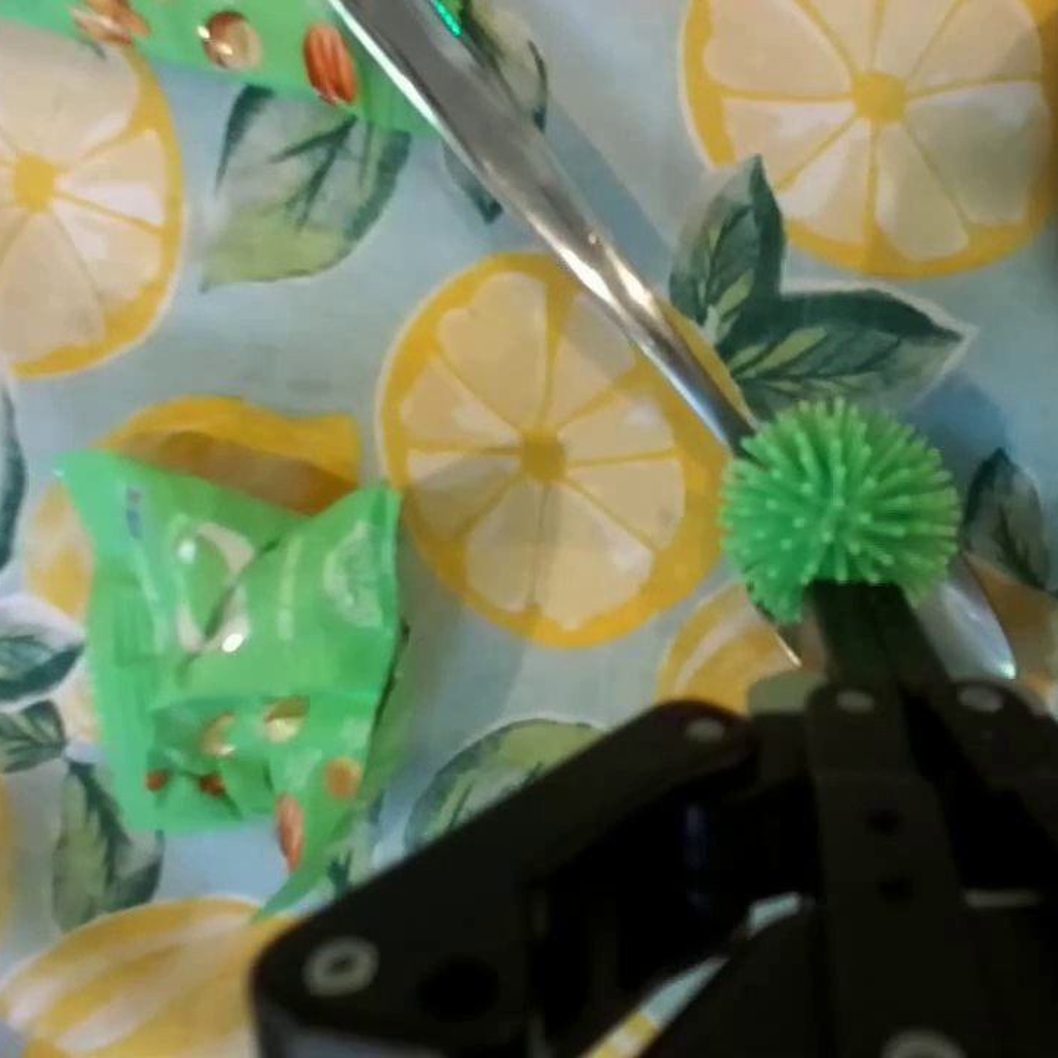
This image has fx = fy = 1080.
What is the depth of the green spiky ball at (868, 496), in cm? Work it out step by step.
Real size ≈ 3.8 cm
Opposite edges: (722, 527), (950, 480)
Size in pixels = sqrt((950 - 722)^2 + (527 - 480)^2) = 233 px
Depth = focal length * real size / size in pixels = 1080 * 3.8 / 233 = 17.6 cm
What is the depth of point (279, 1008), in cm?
8.0
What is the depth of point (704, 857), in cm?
12.2
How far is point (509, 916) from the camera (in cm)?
9.2
